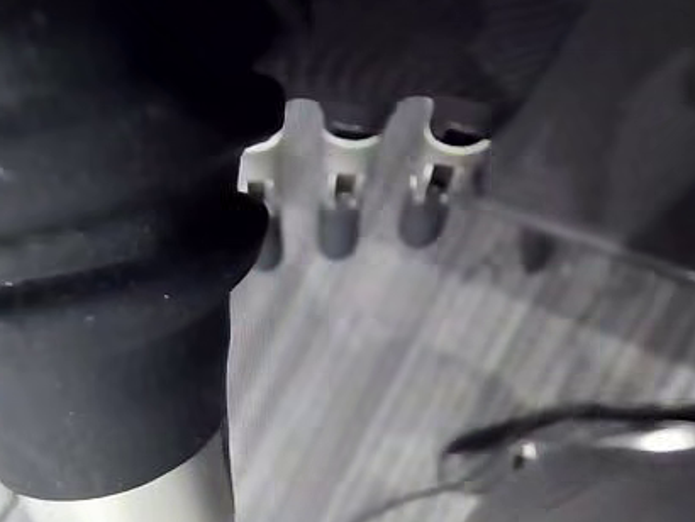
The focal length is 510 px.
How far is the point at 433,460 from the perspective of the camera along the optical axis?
0.527m

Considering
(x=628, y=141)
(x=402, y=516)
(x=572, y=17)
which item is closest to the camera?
(x=572, y=17)

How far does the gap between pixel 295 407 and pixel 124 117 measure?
0.545 meters

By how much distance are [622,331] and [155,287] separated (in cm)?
56.8

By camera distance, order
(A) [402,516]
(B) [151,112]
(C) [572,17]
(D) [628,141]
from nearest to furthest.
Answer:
(B) [151,112]
(C) [572,17]
(D) [628,141]
(A) [402,516]

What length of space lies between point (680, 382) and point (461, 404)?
212 mm

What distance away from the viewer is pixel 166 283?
0.208 feet

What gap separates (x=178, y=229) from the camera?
62 mm

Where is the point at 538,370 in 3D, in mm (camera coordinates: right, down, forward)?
(198, 115, 537)

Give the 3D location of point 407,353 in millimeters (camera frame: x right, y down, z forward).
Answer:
(66, 103, 564)

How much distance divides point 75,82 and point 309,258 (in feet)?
1.832

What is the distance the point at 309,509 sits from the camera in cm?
53.9

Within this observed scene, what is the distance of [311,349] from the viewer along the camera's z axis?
0.580 m

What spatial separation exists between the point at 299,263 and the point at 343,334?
4.03 inches

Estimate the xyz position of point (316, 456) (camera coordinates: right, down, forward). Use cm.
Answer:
(-3.5, 21.8, 54.9)

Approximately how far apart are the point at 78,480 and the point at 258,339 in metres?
0.521

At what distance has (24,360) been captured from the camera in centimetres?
6.0

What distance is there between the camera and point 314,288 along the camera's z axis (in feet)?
1.963

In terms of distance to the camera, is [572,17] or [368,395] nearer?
[572,17]

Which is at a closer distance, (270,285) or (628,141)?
(628,141)

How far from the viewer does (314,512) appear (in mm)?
537

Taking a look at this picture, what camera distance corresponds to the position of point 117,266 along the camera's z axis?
60 mm
